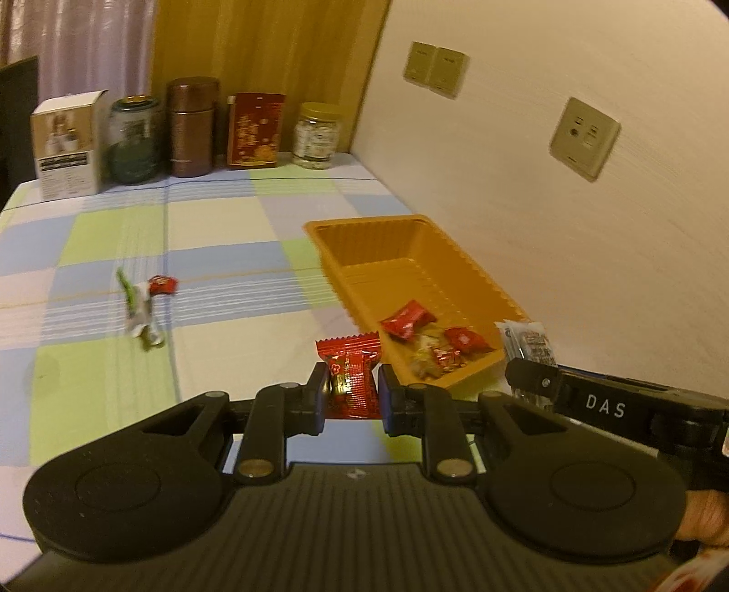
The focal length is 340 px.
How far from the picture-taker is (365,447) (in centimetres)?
29.5

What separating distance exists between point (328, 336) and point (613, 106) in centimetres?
46.2

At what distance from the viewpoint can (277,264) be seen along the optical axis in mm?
465

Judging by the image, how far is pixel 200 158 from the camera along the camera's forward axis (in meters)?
0.591

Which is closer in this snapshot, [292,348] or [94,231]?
[292,348]

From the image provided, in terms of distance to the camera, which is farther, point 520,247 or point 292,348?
point 520,247

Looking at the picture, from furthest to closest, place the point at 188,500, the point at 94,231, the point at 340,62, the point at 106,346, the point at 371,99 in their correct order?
the point at 371,99, the point at 340,62, the point at 94,231, the point at 106,346, the point at 188,500

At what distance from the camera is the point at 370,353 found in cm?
15.9

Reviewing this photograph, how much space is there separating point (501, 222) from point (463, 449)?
489 mm

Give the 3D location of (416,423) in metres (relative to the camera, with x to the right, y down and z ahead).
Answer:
(0.019, 0.041, 0.096)

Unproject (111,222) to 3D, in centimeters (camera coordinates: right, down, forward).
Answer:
(-39.8, -10.8, 44.9)

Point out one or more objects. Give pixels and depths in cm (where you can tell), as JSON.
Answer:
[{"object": "brown canister", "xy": [192, 125], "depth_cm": 54.0}, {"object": "white box", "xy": [69, 144]}, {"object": "red snack packet", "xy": [350, 378], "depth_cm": 15.1}, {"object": "glass jar", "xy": [317, 135]}, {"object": "red box", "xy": [255, 130], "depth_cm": 61.3}, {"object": "green jar", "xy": [135, 139], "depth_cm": 49.2}]

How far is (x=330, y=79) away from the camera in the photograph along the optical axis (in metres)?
0.687

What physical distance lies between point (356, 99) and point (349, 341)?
0.767 meters

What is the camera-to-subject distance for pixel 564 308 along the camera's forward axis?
0.409 m

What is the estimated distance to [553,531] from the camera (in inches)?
1.48

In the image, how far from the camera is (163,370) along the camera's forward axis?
0.994 feet

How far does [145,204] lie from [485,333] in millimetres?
589
